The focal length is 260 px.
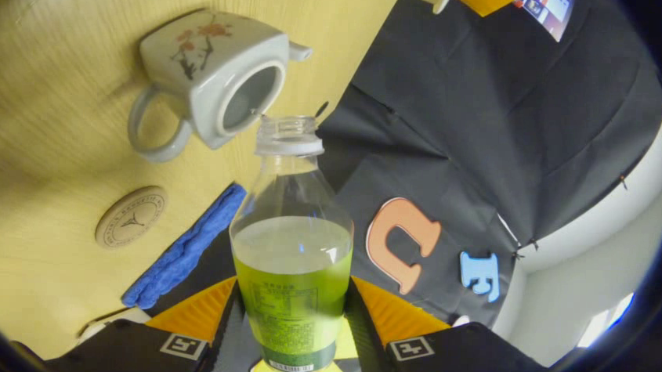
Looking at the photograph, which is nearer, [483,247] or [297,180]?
[297,180]

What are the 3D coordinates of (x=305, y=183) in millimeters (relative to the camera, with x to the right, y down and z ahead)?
(-10, -1, 102)

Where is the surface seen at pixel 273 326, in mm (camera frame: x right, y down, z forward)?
(-24, 75, 103)

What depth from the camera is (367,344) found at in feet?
0.273

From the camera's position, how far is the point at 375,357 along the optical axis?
7.0 cm

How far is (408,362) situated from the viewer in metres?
0.057

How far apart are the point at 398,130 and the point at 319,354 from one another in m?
0.813

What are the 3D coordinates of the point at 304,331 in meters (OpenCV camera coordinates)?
(-0.010, 0.078, 0.103)

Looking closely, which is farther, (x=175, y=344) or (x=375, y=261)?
(x=375, y=261)

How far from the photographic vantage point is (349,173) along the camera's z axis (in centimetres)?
77.7

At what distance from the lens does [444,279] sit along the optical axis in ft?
2.733

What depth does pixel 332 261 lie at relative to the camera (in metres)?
0.098

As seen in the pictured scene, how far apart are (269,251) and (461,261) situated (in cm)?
105.9

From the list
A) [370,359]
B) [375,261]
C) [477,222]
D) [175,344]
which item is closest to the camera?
[175,344]

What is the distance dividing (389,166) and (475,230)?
52.6 cm

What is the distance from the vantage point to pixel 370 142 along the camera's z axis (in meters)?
0.814

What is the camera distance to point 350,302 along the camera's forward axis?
0.121 metres

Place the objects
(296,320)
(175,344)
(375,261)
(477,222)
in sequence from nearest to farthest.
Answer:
(175,344)
(296,320)
(375,261)
(477,222)

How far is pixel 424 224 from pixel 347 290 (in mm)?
798

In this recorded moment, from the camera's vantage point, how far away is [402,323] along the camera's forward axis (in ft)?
0.284

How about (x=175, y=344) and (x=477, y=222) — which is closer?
(x=175, y=344)

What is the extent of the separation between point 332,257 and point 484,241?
1138 mm

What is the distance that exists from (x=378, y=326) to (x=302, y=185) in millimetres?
71
